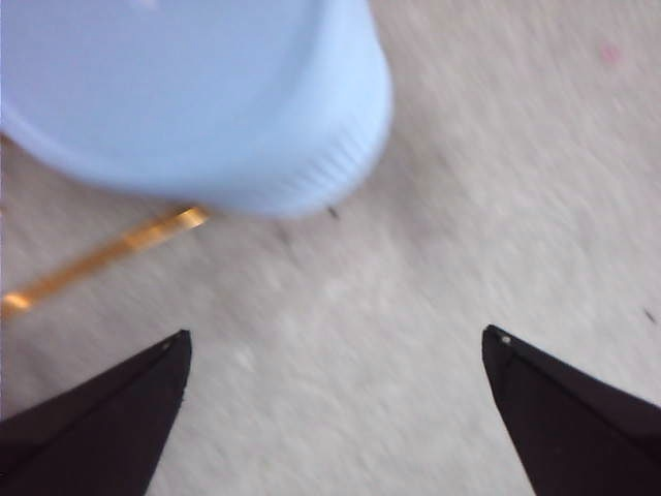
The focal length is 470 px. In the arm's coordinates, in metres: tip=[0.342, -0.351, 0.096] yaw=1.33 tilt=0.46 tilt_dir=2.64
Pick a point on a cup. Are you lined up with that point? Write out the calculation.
Cup: pixel (196, 92)
Spot straight below the gripper: (316, 324)
Offset right in the image ≈ -0.031 m
Offset up in the image ≈ 0.049 m
Image right, in the arm's axes = (cos(yaw), sin(yaw)) = (cos(1.33), sin(1.33)) = (0.238, 0.971)
Image up, in the arm's axes = (-sin(yaw), cos(yaw)) = (-0.971, 0.238)
Move = offset right * image right + offset up * image up = -0.031 * (0.238, 0.971) + 0.049 * (-0.971, 0.238) = (-0.055, -0.018) m
Target = tip + move = (0.342, -0.351) + (-0.055, -0.018) = (0.287, -0.369) m
Length of the move = sqrt((-0.055)^2 + (-0.018)^2) = 0.058 m
Lined up (within 0.02 m)? 0.058 >= 0.02, so no
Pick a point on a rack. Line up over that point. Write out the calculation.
Rack: pixel (103, 257)
Spot straight below the gripper: (316, 324)
Offset right in the image ≈ -0.091 m
Offset up in the image ≈ 0.030 m
Image right, in the arm's axes = (cos(yaw), sin(yaw)) = (cos(1.33), sin(1.33)) = (0.238, 0.971)
Image up, in the arm's axes = (-sin(yaw), cos(yaw)) = (-0.971, 0.238)
Move = offset right * image right + offset up * image up = -0.091 * (0.238, 0.971) + 0.030 * (-0.971, 0.238) = (-0.051, -0.081) m
Target = tip + move = (0.342, -0.351) + (-0.051, -0.081) = (0.291, -0.432) m
Length of the move = sqrt((-0.051)^2 + (-0.081)^2) = 0.096 m
Lined up to begin with (within 0.02 m)? 0.096 >= 0.02, so no
